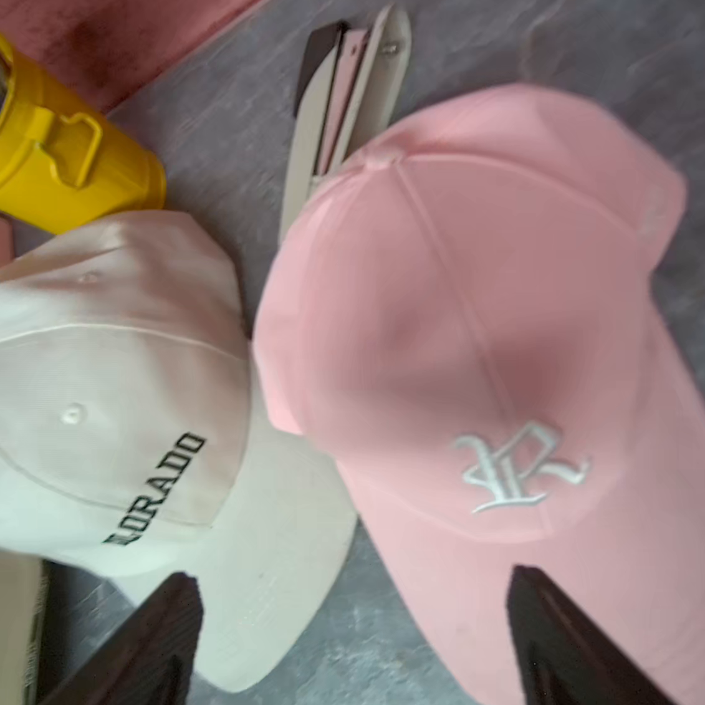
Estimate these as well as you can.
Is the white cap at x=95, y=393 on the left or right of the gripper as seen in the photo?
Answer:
Left, as far as I can tell.
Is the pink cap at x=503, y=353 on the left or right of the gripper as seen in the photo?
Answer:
Right, as far as I can tell.
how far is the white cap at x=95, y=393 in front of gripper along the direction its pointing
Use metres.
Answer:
That'd be 0.101 metres.
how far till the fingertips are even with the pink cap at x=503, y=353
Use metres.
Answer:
It's 0.062 metres.
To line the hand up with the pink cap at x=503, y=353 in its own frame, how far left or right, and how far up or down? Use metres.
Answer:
The gripper should go 0.050 metres to the right and 0.027 metres up.
